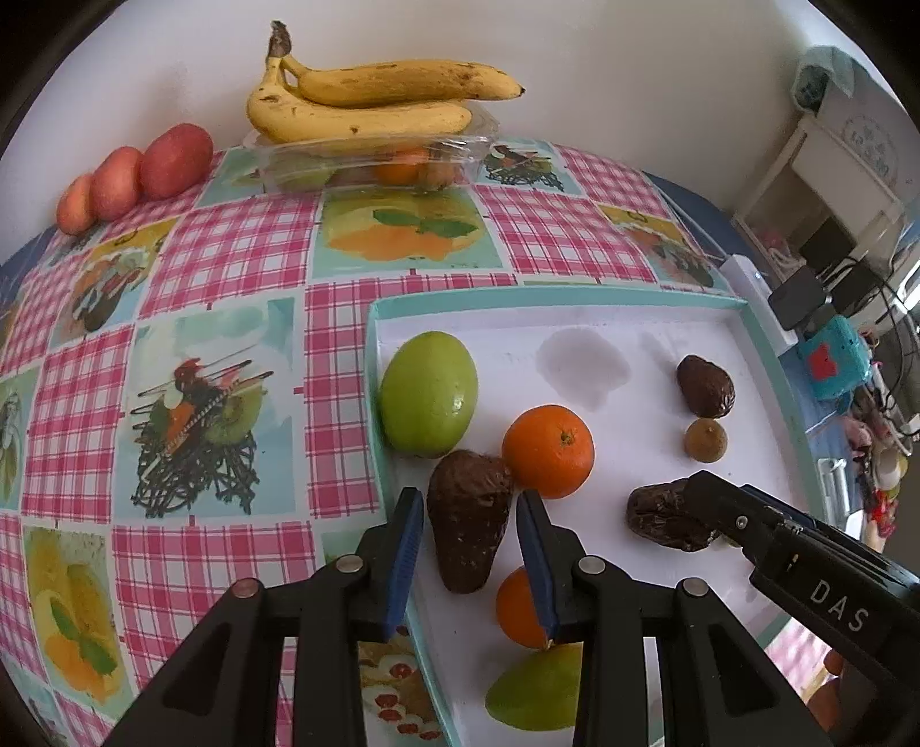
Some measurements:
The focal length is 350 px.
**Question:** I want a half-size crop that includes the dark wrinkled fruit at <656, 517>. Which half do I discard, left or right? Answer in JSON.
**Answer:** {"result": "left"}

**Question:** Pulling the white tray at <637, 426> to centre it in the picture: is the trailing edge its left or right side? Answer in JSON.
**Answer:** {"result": "right"}

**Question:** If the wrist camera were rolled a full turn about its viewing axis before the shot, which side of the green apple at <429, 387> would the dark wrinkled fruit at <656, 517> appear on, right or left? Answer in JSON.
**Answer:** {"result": "right"}

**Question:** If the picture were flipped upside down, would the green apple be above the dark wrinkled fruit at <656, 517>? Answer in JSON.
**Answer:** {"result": "no"}

